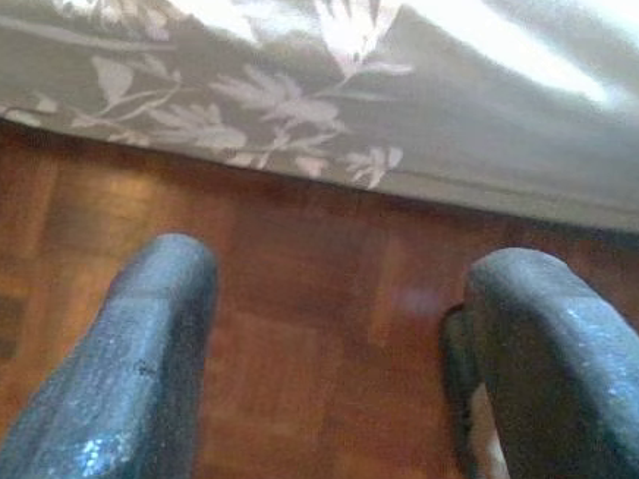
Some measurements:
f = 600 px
camera to the wooden floor at <299, 314> distance pls
(in centimetres) Reply in plain English.
Along the camera's viewing axis, the wooden floor at <299, 314> is 68 cm out.
Please identify which of the point at <340, 210> and the point at <594, 119> is nearest the camera. Reply in plain English.
In the depth comparison of the point at <340, 210> and the point at <594, 119>, the closer one is the point at <594, 119>.
I want the one farther from the camera, the point at <109, 336> or the point at <125, 71>. Reply in plain English.
Of the two, the point at <109, 336> and the point at <125, 71>, the farther is the point at <125, 71>.
Tell me how far into the scene the point at <368, 154> sits, measured from the camera. (in centimetres) Reply in plain English.
Seen from the camera, the point at <368, 154> lies at a depth of 43 cm.
What depth does the camera see the point at <153, 173> at in centimetres? Reply in plain English.
The camera depth at the point at <153, 173> is 68 cm.
